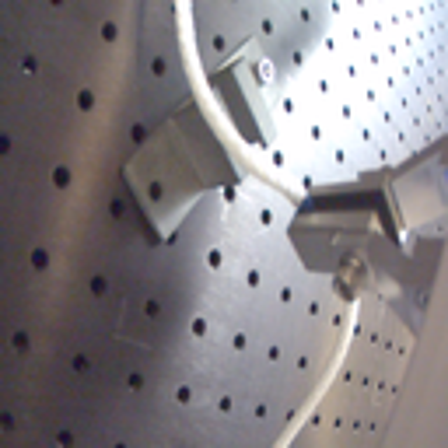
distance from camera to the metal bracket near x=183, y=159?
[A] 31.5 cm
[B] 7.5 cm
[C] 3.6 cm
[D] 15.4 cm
D
